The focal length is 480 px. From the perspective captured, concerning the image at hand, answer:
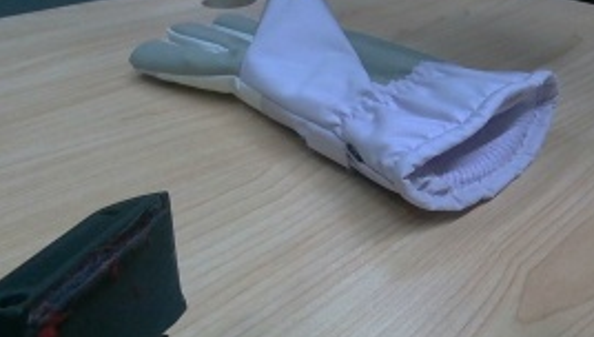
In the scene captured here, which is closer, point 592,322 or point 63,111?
point 592,322

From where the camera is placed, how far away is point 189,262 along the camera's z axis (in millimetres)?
183

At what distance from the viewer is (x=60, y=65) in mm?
356

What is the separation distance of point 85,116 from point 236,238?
0.14m

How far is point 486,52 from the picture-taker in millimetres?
342

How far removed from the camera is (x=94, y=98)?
30.8cm

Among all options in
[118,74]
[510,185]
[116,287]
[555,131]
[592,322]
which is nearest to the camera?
[116,287]

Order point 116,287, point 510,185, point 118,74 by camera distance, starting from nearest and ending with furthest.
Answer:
point 116,287 < point 510,185 < point 118,74

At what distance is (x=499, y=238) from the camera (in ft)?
0.60

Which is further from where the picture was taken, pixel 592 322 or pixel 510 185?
pixel 510 185

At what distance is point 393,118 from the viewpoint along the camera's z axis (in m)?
0.20

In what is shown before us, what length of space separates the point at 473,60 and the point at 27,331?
327 mm

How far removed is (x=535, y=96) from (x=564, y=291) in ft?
0.31

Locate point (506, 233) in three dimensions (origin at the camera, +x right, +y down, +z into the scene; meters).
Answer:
(0.084, 0.026, 0.183)

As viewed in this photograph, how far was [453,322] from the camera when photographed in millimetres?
150

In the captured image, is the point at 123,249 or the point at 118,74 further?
the point at 118,74

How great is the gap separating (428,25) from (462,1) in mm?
80

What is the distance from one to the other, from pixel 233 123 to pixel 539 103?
0.16 metres

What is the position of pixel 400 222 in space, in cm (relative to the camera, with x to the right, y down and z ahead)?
(4.3, 2.2, 19.4)

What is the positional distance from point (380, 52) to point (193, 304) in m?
0.18

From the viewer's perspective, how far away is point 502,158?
0.21 m

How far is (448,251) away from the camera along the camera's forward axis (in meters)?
0.18

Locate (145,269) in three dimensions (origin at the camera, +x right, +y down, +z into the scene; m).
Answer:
(-0.024, 0.016, 0.080)
